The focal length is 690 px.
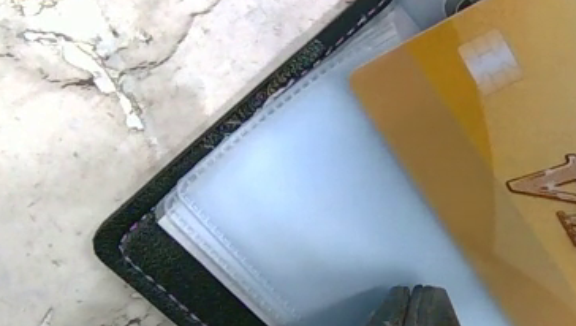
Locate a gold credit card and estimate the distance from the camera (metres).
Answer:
(529, 178), 0.130 metres

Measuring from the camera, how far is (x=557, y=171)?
0.417 ft

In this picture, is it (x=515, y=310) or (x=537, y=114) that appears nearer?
(x=537, y=114)

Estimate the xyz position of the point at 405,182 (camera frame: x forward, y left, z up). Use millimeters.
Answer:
(143, -25, -4)

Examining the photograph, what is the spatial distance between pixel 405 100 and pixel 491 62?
0.018m

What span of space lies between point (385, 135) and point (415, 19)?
0.082 feet

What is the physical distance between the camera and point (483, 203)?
0.448 ft

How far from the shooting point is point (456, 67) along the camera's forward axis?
0.127 metres

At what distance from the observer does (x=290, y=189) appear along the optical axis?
0.467 feet

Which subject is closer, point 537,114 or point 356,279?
point 537,114

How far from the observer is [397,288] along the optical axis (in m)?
0.137

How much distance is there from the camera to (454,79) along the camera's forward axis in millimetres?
128

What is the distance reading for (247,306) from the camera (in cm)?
14.5

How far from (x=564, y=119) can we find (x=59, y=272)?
99 millimetres

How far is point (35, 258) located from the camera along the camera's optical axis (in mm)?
139

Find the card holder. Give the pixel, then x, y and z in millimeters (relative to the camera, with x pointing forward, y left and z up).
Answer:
(140, 257), at (140, 27, -18)

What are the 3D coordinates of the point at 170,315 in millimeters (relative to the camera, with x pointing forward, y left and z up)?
(143, 23, -31)
